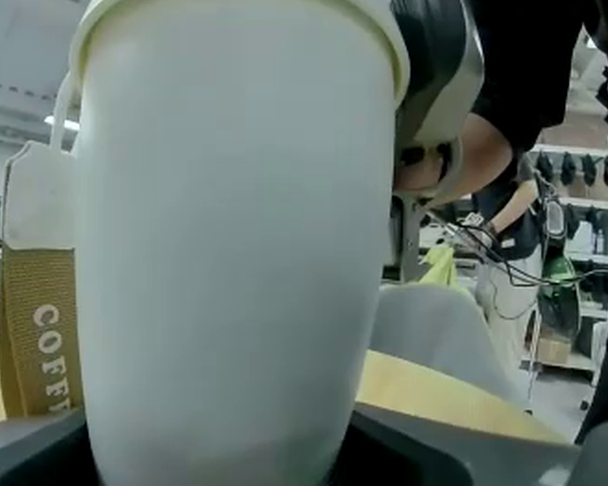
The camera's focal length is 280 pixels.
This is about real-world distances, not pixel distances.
The spot at [45, 97] lies at a distance from the spot at [67, 43] of about 1.40 meters.
The spot at [60, 34] lies at a distance from the spot at [34, 58] of about 0.61 meters.
The spot at [243, 252] lies at a distance from the spot at [19, 87] of about 4.60 meters.
Of the spot at [67, 43] and the spot at [45, 97], the camera is farther from the spot at [45, 97].
The camera sees the spot at [60, 34] at a depth of 1.69 meters.
